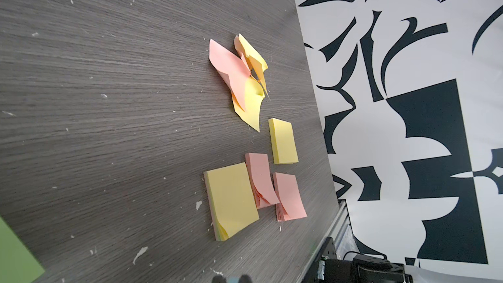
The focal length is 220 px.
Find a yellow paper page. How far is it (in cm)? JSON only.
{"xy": [281, 134], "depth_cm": 40.7}
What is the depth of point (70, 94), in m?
0.16
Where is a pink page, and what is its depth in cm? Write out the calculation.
Location: (290, 209)
Edge pixels: (287, 174), (292, 219)
Apparent size = √((292 − 287)² + (219 − 174)²) = 45 px
Real size ≈ 7.7 cm
Distance from the camera = focal length × real size ÷ apparent size = 220 × 7.7 ÷ 45 = 37.6 cm
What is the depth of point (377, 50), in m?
0.59
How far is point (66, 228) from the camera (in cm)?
14.8
